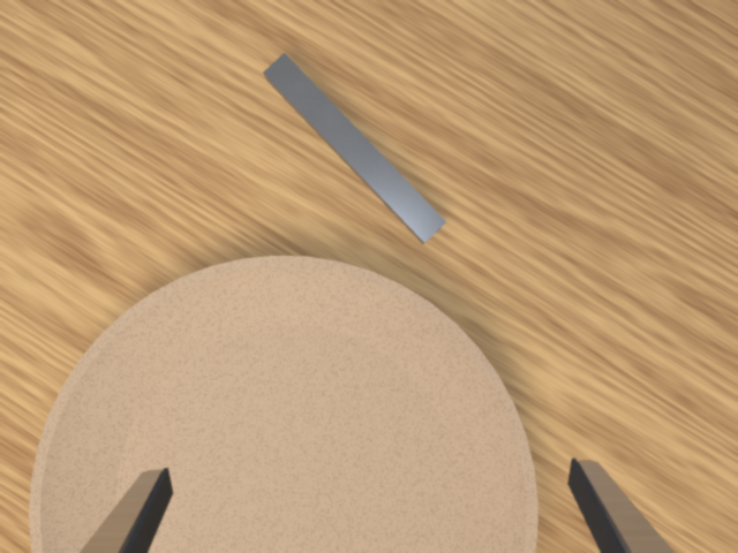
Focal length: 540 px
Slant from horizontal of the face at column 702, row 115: 0°
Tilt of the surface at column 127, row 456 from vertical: 89°
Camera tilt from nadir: 2°
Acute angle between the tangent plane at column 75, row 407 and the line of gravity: 56°
